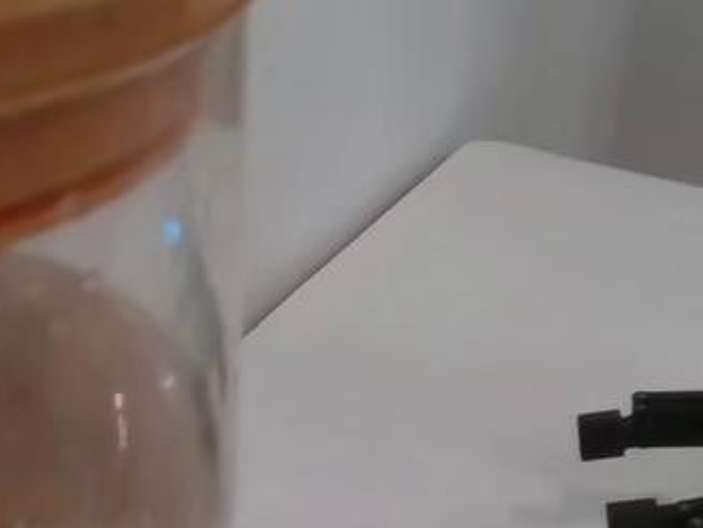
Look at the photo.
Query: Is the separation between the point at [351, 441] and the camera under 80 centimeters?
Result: Yes.
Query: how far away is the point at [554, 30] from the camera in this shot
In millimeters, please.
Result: Somewhere near 966 millimeters.
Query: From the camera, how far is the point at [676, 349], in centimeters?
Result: The depth is 64.7 centimeters.
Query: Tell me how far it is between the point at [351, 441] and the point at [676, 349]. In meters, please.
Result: Somewhere around 0.186 meters.
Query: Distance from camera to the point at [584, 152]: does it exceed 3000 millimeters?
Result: No.
